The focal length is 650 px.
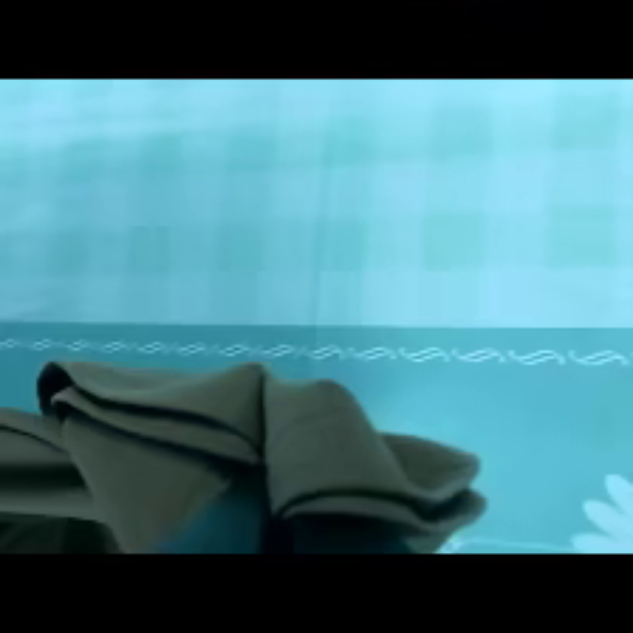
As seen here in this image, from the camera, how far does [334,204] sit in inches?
18.71

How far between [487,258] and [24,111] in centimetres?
42.2

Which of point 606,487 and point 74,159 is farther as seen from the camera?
point 74,159

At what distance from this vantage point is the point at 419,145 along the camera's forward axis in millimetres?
459

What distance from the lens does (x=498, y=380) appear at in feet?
1.371

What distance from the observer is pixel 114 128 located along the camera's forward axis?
21.57 inches

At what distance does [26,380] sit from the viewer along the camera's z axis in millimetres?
542

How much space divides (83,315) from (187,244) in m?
0.107

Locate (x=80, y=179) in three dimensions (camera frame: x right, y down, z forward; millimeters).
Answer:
(-165, -147, 552)

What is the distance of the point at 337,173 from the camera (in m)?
0.477

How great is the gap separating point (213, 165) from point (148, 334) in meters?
0.144

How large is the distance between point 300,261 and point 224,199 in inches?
3.26

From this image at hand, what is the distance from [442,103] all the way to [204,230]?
197mm

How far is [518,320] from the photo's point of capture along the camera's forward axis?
1.377ft

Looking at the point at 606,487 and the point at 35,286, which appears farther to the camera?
the point at 35,286

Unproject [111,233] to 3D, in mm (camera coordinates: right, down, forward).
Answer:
(-135, -98, 535)

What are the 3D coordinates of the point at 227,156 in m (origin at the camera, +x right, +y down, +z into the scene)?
(-0.037, -0.153, 0.509)

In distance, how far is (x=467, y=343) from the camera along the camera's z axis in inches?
16.87

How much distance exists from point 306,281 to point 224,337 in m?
0.075

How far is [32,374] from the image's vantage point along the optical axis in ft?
1.777
